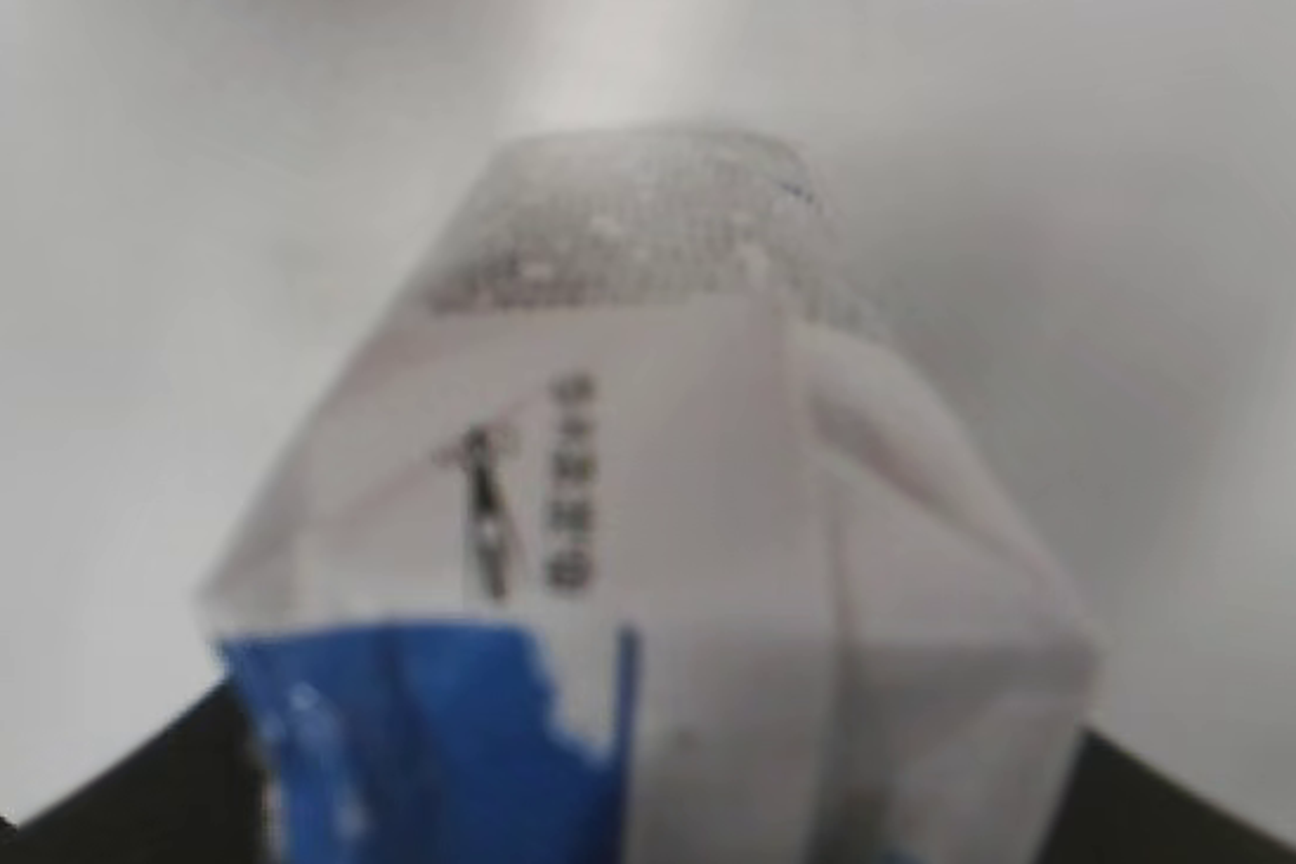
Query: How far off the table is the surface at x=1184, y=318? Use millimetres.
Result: 0 mm
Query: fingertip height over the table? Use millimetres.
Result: 36 mm
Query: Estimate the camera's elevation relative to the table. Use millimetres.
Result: 141 mm
